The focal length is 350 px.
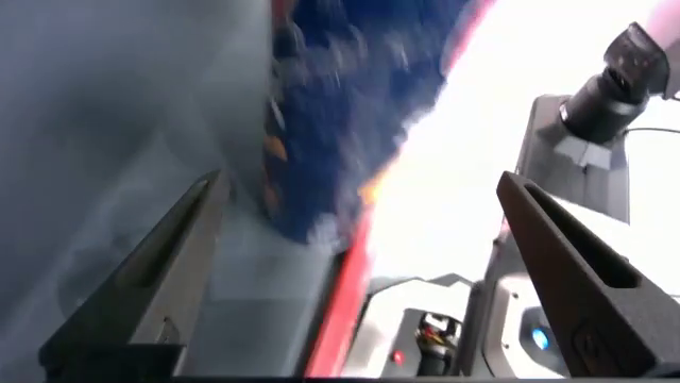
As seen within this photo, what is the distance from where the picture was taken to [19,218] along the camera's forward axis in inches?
7.69

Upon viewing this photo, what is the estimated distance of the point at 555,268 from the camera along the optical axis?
0.10 meters

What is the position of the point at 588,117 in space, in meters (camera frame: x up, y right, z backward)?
(0.106, 0.333, -0.461)

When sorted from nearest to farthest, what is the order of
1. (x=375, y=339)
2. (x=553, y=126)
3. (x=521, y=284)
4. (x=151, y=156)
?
(x=151, y=156), (x=521, y=284), (x=553, y=126), (x=375, y=339)

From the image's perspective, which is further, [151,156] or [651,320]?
[151,156]

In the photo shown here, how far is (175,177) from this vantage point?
0.721 feet

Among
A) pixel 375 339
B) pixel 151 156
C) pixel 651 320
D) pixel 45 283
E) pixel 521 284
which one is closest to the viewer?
pixel 651 320

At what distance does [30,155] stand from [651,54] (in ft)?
1.89

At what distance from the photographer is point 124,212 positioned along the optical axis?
206mm

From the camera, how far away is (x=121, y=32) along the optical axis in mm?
262

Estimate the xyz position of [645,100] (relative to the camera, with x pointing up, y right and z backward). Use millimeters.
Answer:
(120, 378, -427)

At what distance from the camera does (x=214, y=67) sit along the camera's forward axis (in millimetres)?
262

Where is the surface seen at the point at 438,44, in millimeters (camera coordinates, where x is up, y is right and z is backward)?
(44, 28, -99)

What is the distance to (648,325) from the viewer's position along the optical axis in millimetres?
71

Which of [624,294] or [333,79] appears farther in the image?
[333,79]

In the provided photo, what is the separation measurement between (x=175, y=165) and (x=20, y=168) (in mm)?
86

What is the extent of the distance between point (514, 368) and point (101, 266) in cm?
38.2

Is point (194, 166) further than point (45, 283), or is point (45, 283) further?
point (194, 166)

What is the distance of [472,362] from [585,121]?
1.142ft

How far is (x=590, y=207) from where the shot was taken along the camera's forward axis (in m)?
0.45

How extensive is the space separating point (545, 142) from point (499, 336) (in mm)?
284

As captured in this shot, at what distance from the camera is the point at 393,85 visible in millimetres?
108
